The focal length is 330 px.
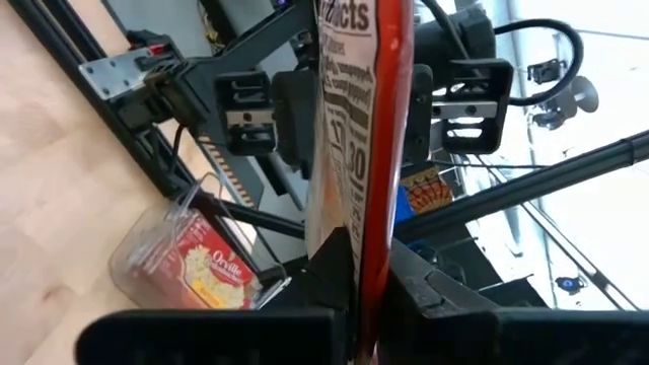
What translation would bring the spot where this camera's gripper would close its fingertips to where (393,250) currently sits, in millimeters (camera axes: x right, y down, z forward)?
(7, -2, -26)

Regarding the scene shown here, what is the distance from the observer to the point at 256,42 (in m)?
0.478

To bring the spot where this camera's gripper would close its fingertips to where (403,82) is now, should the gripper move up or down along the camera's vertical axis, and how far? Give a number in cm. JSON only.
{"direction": "up", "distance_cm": 3.9}

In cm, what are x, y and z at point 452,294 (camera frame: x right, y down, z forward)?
(2.4, 2.1, 6.2)

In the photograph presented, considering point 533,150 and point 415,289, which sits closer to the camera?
point 415,289

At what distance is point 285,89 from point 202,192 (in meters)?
0.382

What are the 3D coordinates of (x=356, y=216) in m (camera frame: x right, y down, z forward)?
(0.007, 0.007, 0.076)

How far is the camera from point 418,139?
0.636 ft

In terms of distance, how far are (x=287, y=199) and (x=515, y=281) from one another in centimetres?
187.9

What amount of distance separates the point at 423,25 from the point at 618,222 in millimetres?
3352

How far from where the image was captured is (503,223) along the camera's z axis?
347.9 centimetres

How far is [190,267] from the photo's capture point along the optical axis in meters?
0.402

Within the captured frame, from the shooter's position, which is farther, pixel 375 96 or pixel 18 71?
pixel 18 71

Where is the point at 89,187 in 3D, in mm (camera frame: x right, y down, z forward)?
(-290, 2, 397)

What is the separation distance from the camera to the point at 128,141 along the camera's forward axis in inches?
18.58

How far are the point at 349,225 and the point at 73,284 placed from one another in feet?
1.250

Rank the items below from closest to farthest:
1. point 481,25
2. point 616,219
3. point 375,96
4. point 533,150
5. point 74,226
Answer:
point 375,96, point 481,25, point 74,226, point 616,219, point 533,150

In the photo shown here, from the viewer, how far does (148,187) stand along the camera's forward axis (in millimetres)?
492

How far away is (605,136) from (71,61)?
341.8 centimetres

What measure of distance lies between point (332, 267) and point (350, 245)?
1.3 cm

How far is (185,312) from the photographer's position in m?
0.035

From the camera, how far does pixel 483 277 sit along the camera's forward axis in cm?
270.5

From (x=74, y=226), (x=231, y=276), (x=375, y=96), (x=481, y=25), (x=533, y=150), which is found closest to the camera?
(x=375, y=96)

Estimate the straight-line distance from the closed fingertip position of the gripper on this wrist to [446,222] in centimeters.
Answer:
46.4

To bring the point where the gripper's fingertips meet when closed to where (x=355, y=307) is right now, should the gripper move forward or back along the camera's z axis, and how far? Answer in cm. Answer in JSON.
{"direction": "back", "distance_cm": 3.4}

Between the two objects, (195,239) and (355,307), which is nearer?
(355,307)

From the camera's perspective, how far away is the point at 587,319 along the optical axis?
0.035 meters
